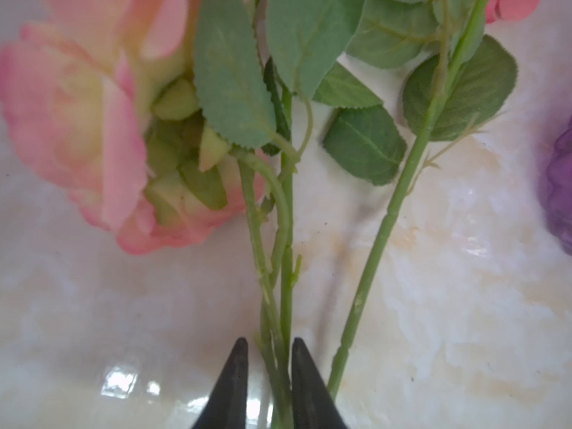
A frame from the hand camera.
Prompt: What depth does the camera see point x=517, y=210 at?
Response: 0.141 m

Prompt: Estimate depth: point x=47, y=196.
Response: 0.087 m

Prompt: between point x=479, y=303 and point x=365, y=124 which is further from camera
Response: point x=479, y=303

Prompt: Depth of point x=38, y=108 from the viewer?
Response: 0.049 m

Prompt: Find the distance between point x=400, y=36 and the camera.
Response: 0.108 m

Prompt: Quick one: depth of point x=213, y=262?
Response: 0.102 m

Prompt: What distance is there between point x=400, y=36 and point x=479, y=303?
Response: 0.130 m

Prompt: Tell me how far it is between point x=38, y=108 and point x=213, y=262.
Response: 0.071 m

